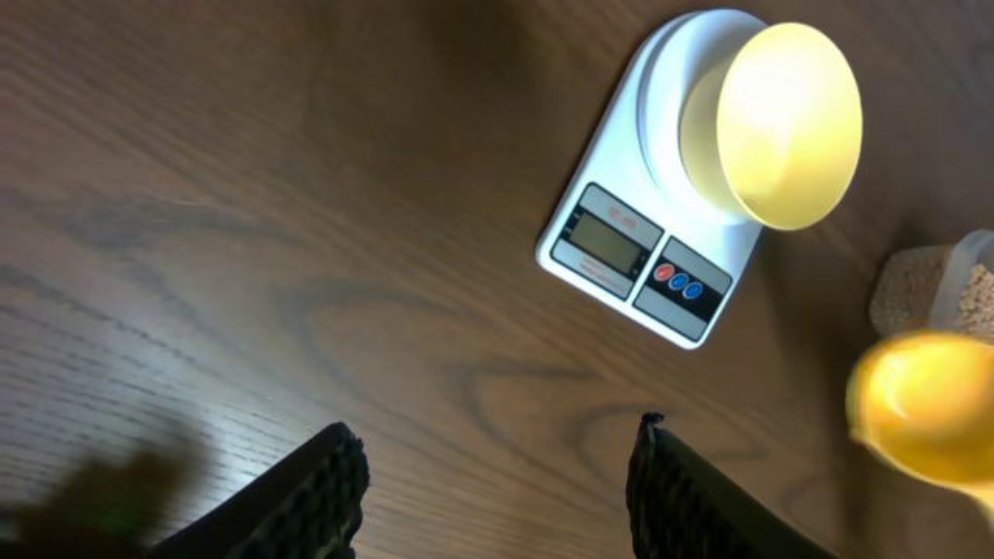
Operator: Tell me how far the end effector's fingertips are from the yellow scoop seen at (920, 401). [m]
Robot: 0.217 meters
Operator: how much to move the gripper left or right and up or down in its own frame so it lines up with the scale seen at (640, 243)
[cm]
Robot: Right by 9.3 centimeters; down by 5.4 centimeters
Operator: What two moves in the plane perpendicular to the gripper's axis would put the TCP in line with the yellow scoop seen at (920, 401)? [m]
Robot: Right by 0.180 meters; down by 0.069 meters
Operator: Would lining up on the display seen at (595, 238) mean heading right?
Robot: Yes
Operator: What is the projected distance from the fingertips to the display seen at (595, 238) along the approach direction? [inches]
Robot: 9.2 inches
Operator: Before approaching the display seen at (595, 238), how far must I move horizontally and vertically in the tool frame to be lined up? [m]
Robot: Right by 0.061 meters; down by 0.048 meters
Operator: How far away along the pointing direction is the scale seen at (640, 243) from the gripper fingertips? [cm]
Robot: 24.4 centimeters
